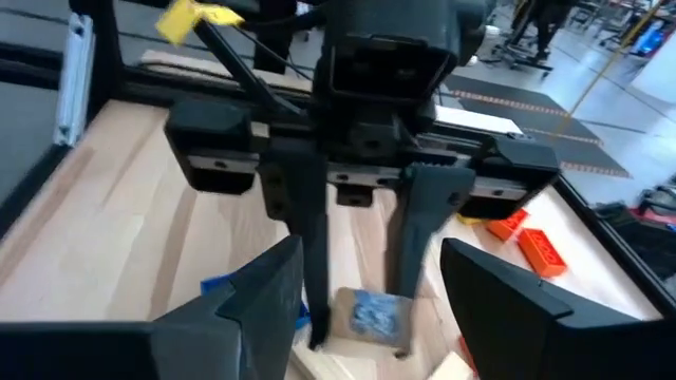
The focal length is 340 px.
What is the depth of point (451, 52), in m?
0.127
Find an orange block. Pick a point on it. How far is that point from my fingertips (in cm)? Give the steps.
Where the fingertips would meet: pixel (377, 248), depth ≈ 10.9 cm
Orange block: pixel (541, 253), depth ≈ 43.6 cm
Ahead = object depth - fingertip depth = 43.6 - 10.9 = 32.7 cm
Right of the fingertips ≈ 24.1 cm
Down from the fingertips ≈ 6.4 cm
Distance = sqrt(ahead^2 + right^2 + down^2) = sqrt(32.7^2 + 24.1^2 + 6.4^2) = 41.1 cm
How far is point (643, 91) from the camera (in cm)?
445.2
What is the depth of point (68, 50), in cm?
39.8
